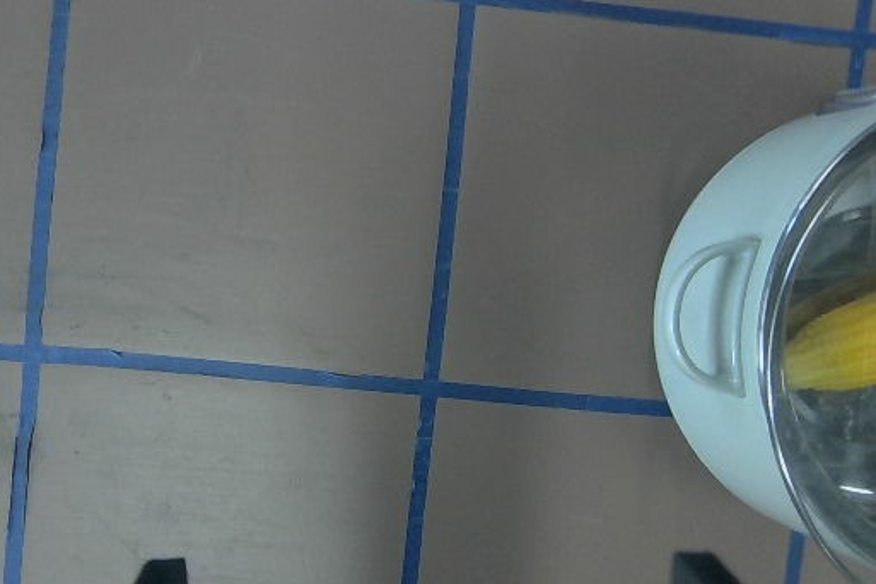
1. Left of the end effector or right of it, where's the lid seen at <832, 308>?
right
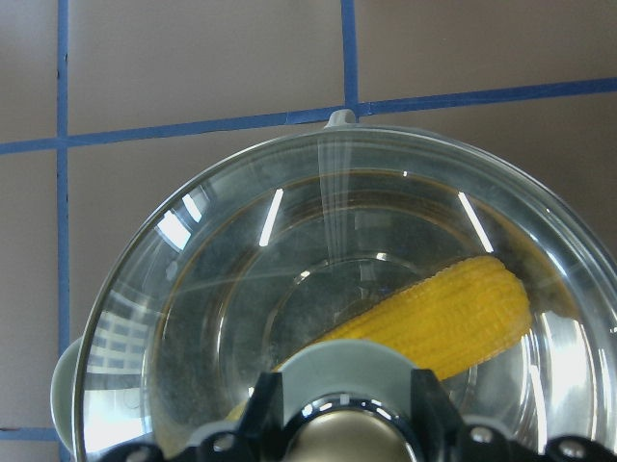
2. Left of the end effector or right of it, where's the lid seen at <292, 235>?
left
